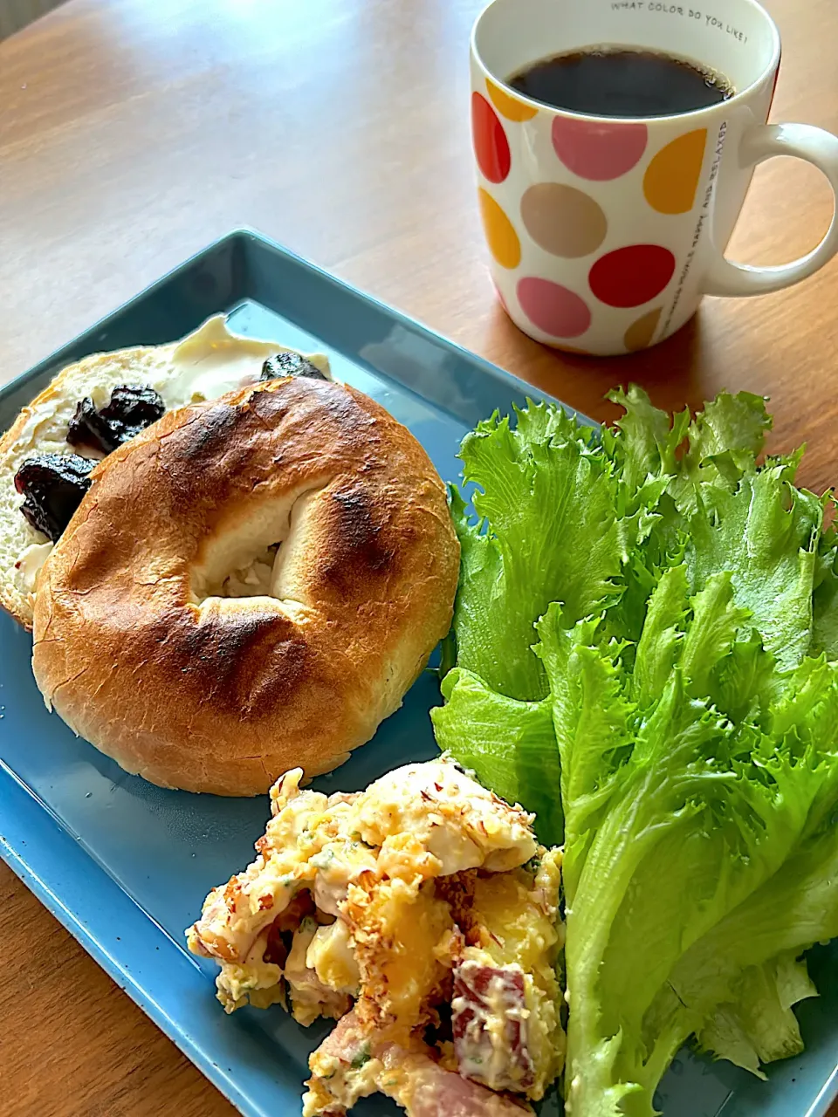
Judging by depth only, is the bagel at <237, 602> nearer to the viewer than point <799, 772>?
No

Guess how far the black coffee is from the lens. Give it in centimetres.
About 45.7 cm

How far back from the lens is the lettuce leaf at <530, 543>? Give it in centimetres.
About 40.6 cm

depth from camera for the dark berry fruit at <114, 418>
Give it in centimetres.
About 45.7 cm

Depth estimate for point <391, 474>, please. Give it in centimetres.
About 42.4 cm

Give me the depth of point <594, 714>. Give it in centimetres.
About 35.3 cm

